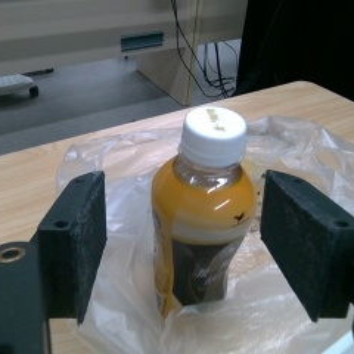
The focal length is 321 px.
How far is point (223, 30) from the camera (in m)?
1.581
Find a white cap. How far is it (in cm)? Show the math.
Location: (213, 135)
Opposite edges: (183, 132), (245, 141)
Size in the image = √((245 − 183)² + (141 − 132)²) = 63 px
Physical size ≈ 2.9 cm
Depth = focal length × physical size / size in the image = 321 × 2.9 / 63 = 14.8 cm
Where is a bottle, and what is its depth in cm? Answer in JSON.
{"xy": [204, 214], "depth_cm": 15.5}
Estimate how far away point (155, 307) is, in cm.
18.9
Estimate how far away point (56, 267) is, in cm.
7.1
